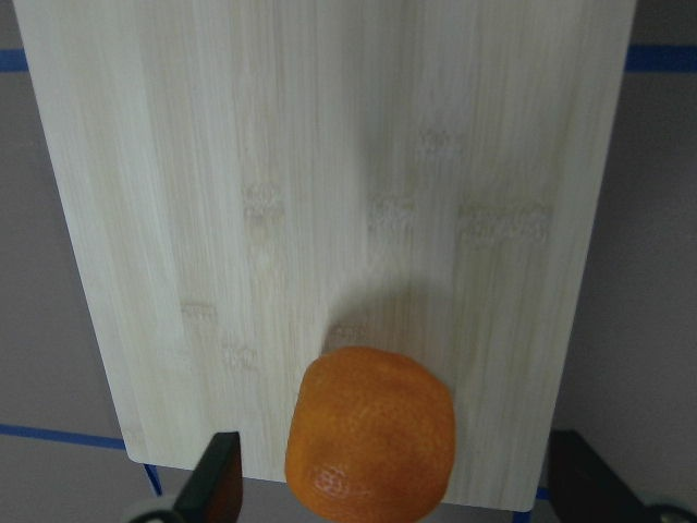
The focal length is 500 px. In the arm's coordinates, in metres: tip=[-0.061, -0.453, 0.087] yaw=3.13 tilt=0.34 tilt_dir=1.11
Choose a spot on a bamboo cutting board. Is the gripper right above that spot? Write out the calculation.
Bamboo cutting board: pixel (296, 179)
Spot straight below the gripper: (405, 314)
Error right in the picture ≈ -0.047 m
Error up in the picture ≈ 0.064 m
Picture right, in the arm's axes = (cos(yaw), sin(yaw)) = (cos(3.13), sin(3.13)) = (-1.000, 0.012)
Picture up, in the arm's axes = (-sin(yaw), cos(yaw)) = (-0.012, -1.000)
Move = error right × picture right + error up × picture up = -0.047 × (-1.000, 0.012) + 0.064 × (-0.012, -1.000) = (0.046, -0.065) m
Goal = tip + move = (-0.061, -0.453) + (0.046, -0.065) = (-0.015, -0.518) m
Distance to move = √(0.046² + (-0.065)²) = 0.080 m
Lined up (within 0.02 m)? 0.080 ≥ 0.02, so no
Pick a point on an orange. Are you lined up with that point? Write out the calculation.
Orange: pixel (371, 449)
Spot straight below the gripper: (405, 314)
Error right in the picture ≈ -0.009 m
Error up in the picture ≈ -0.027 m
Picture right, in the arm's axes = (cos(yaw), sin(yaw)) = (cos(3.13), sin(3.13)) = (-1.000, 0.012)
Picture up, in the arm's axes = (-sin(yaw), cos(yaw)) = (-0.012, -1.000)
Move = error right × picture right + error up × picture up = -0.009 × (-1.000, 0.012) + (-0.027) × (-0.012, -1.000) = (0.009, 0.027) m
Goal = tip + move = (-0.061, -0.453) + (0.009, 0.027) = (-0.052, -0.426) m
Distance to move = √(0.009² + 0.027²) = 0.028 m
Lined up (within 0.02 m)? 0.028 ≥ 0.02, so no
